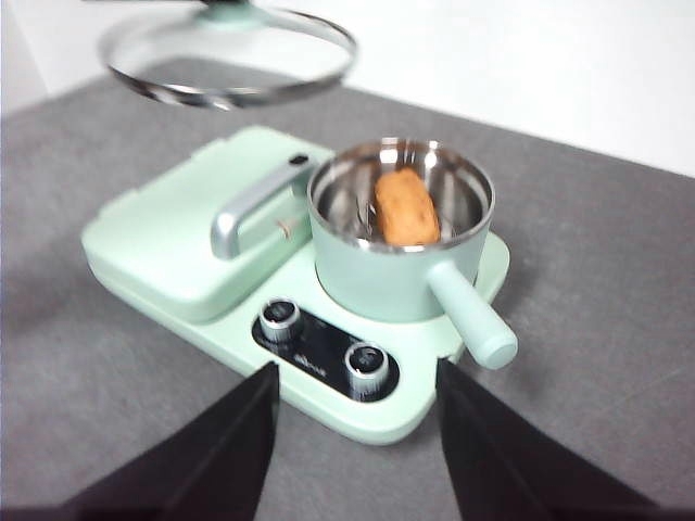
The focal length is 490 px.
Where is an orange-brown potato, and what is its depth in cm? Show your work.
Location: (406, 216)
Edges: (377, 218), (432, 201)
Apparent size = sqrt((432 - 377)^2 + (218 - 201)^2) = 58 px
Physical size: about 4.9 cm
Distance = focal length * physical size / apparent size = 490 * 4.9 / 58 = 41.4 cm
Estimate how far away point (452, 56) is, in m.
0.747
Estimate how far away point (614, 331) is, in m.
0.468
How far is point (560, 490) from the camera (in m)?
0.069
